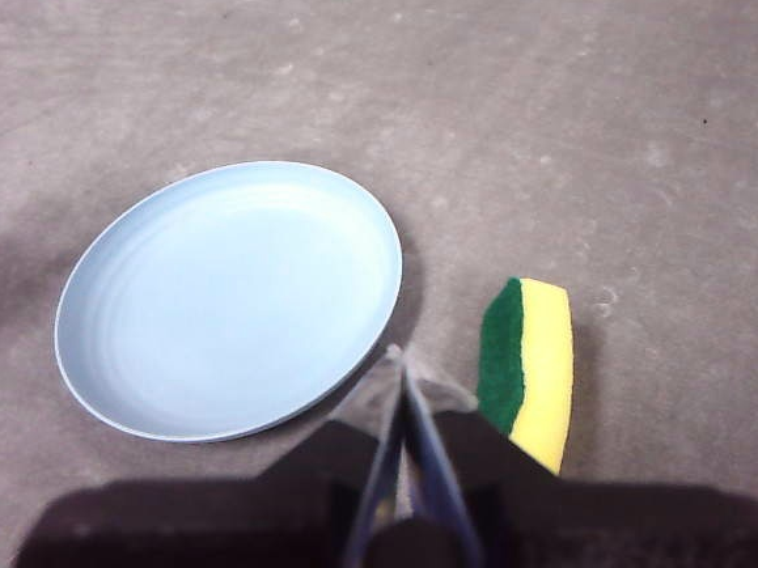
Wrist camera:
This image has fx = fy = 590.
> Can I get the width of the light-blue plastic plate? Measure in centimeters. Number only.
19.2
